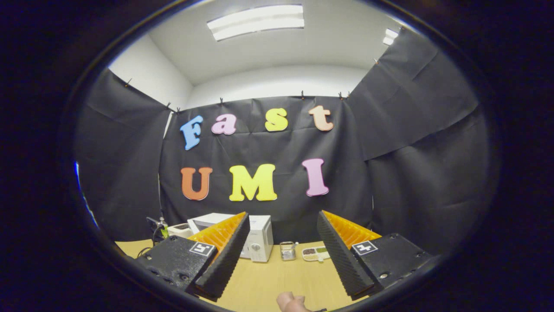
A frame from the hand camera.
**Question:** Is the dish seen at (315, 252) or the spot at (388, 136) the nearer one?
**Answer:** the dish seen at (315, 252)

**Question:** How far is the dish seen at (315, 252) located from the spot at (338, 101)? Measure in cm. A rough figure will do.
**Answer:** about 135 cm

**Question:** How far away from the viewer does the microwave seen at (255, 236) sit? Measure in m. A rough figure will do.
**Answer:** about 0.53 m

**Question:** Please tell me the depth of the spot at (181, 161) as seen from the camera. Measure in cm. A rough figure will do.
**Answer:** about 97 cm

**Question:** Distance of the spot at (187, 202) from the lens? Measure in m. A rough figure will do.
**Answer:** about 0.88 m

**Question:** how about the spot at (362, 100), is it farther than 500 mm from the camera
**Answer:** yes

